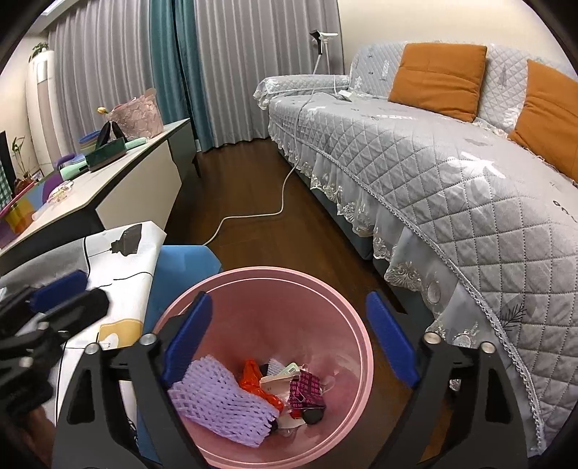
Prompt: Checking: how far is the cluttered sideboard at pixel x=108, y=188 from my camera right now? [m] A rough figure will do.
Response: around 0.31 m

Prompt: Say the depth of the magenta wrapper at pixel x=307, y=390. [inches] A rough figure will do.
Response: around 12 in

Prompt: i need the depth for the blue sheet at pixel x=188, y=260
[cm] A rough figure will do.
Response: around 37 cm

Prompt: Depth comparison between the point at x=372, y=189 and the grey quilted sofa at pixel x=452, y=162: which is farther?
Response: the point at x=372, y=189

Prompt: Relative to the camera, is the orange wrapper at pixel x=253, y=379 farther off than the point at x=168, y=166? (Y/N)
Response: N

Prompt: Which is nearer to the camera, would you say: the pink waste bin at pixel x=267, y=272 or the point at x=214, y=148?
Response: the pink waste bin at pixel x=267, y=272

